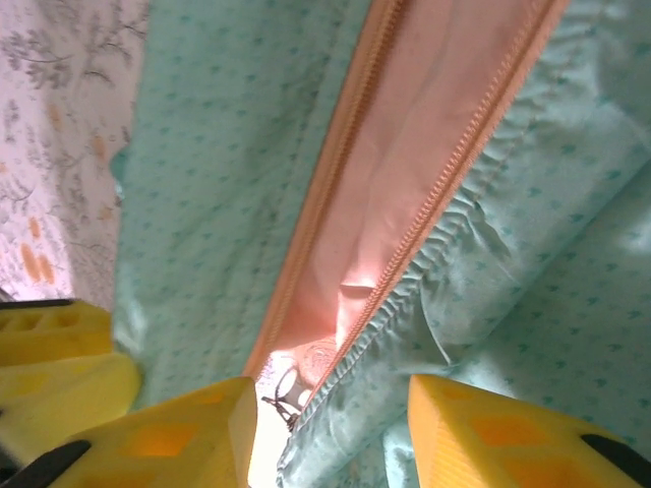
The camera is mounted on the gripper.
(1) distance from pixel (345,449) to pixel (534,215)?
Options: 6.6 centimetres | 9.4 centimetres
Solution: 9.4 centimetres
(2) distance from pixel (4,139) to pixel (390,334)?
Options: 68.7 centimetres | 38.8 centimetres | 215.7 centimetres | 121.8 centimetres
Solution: 38.8 centimetres
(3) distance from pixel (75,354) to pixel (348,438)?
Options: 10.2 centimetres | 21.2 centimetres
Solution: 10.2 centimetres
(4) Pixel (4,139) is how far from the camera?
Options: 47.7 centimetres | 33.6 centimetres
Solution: 33.6 centimetres
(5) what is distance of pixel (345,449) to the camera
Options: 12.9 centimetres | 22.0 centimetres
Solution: 12.9 centimetres
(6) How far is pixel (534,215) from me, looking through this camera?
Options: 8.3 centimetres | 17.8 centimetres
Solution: 8.3 centimetres
